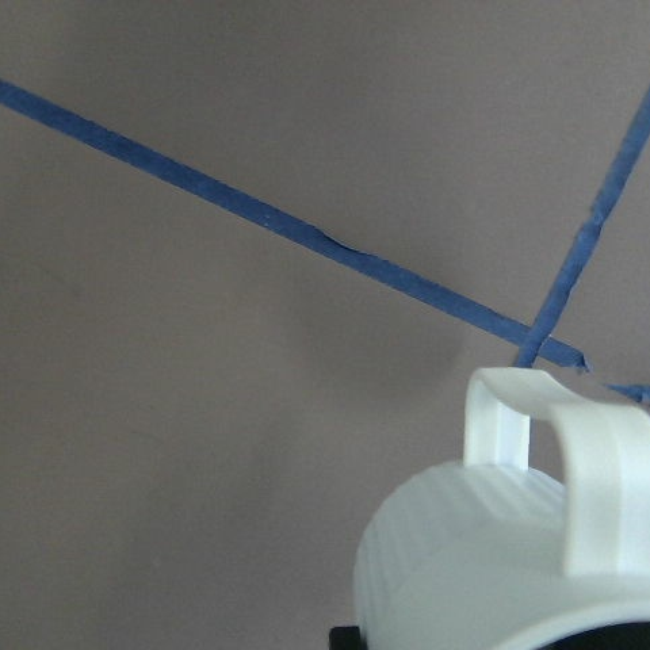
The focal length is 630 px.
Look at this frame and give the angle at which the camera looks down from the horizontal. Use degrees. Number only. 81
